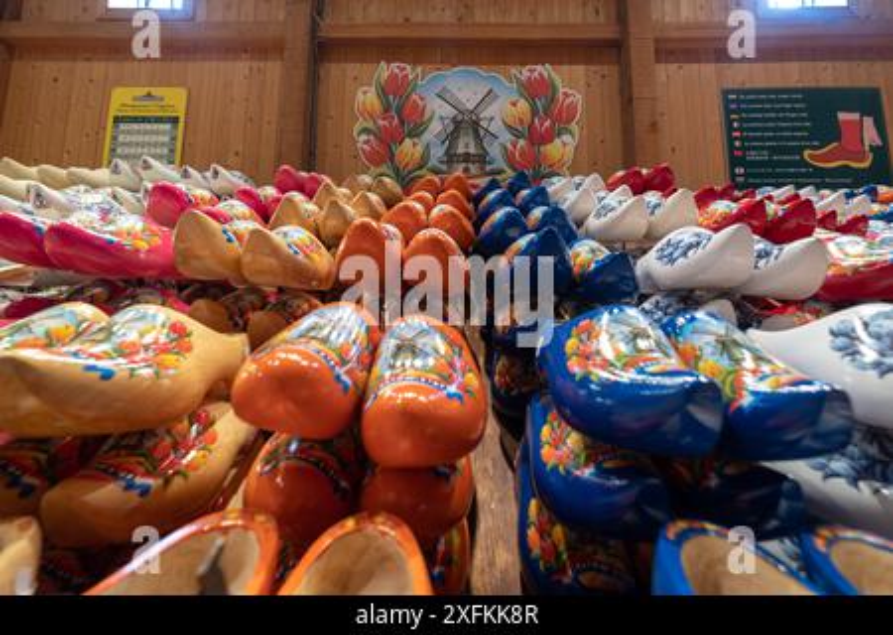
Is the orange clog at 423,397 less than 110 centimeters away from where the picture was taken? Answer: Yes
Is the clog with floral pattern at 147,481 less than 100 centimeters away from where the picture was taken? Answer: Yes
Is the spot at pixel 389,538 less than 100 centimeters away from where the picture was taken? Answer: Yes
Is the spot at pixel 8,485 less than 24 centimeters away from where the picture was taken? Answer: No
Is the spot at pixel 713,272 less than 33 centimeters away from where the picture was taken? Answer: No
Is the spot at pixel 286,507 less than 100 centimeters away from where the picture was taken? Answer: Yes
